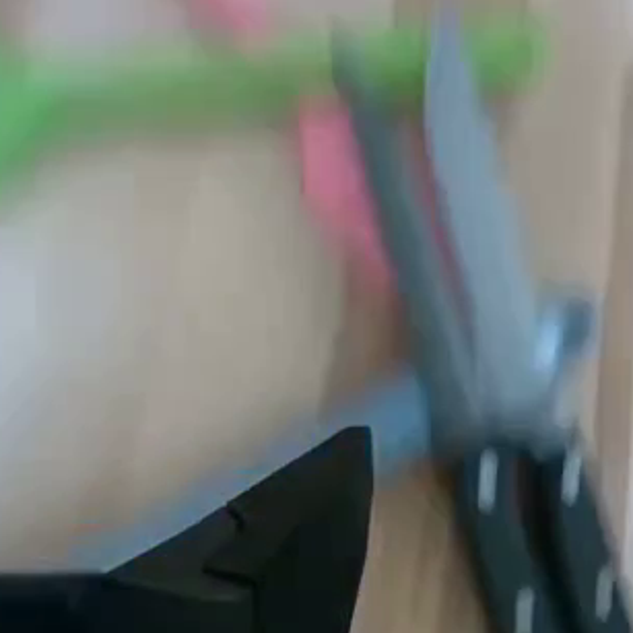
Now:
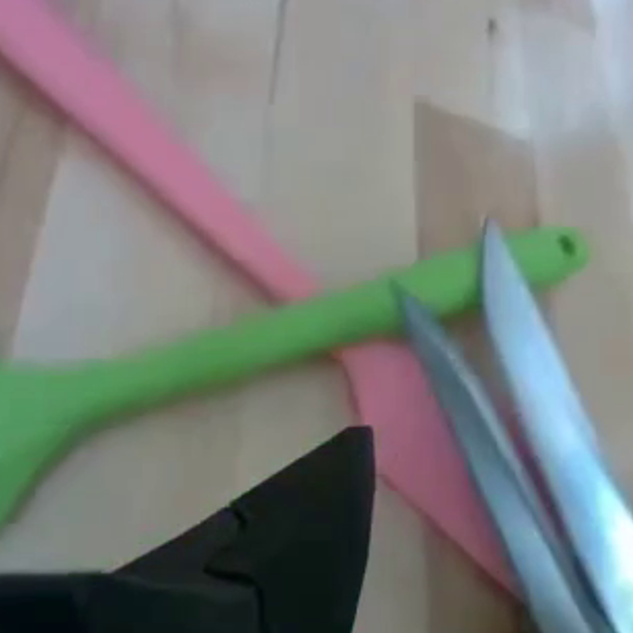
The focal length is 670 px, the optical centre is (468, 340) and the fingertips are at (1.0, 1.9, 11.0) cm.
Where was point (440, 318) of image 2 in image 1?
[390, 89]
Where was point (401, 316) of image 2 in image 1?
[351, 79]
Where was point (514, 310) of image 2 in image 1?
[453, 109]
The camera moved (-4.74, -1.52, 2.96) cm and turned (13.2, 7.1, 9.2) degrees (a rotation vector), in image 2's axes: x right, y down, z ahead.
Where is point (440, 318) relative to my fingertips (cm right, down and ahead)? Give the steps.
Match in image 1: (390, 89)
Lens distortion: small
Corrected for the turn = (390, 89) rotated by (-13.2, -7.1, -9.2) degrees = (285, 271)
Disparity in x = 285 - 440 = -155 px
Pixels from centre = 285 - 468 = -183 px
Depth = (focal length × move right - pixels from centre × move ahead) / disparity = (670 × (-4.74) - (-183) × 2.96) / (-155) = (-3175.8 - (-541.68)) / (-155) = -2634.12 / (-155) = 17.0 cm
Right of the camera = (x - centre x) × depth / focal length = (440 - 468) × 17.0 / 670 = -0.7 cm
Down from the camera = (y - centre y) × depth / focal length = (318 - 340) × 17.0 / 670 = -0.6 cm
Offset = (right, down, depth) - fingertips = (-0.7, -0.6, 17.0) - (1.0, 1.9, 11.0) = (-1.7, -2.5, 6.0) cm
Between the fingers? no
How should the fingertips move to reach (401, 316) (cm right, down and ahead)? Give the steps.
Match in image 1: (351, 79)
Lens distortion: small
Corrected for the turn = (351, 79) rotated by (-13.2, -7.1, -9.2) degrees = (245, 267)
Disparity in x = 245 - 401 = -156 px
Pixels from centre = 245 - 468 = -223 px
Depth = (focal length × move right - pixels from centre × move ahead) / disparity = (670 × (-4.74) - (-223) × 2.96) / (-156) = (-3175.8 - (-660.08)) / (-156) = -2515.72 / (-156) = 16.1 cm
Right of the camera = (x - centre x) × depth / focal length = (401 - 468) × 16.1 / 670 = -1.6 cm
Down from the camera = (y - centre y) × depth / focal length = (316 - 340) × 16.1 / 670 = -0.6 cm
Offset = (right, down, depth) - fingertips = (-1.6, -0.6, 16.1) - (1.0, 1.9, 11.0) = (-2.6, -2.5, 5.1) cm
Between the fingers? no
